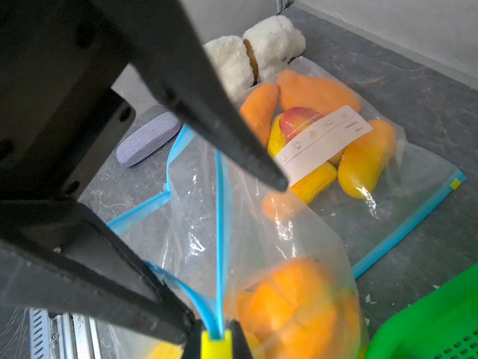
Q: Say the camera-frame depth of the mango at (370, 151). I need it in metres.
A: About 0.344 m.
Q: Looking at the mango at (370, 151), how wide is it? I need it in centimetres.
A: About 5.6 cm.
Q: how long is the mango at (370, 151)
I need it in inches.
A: About 4.3 in.
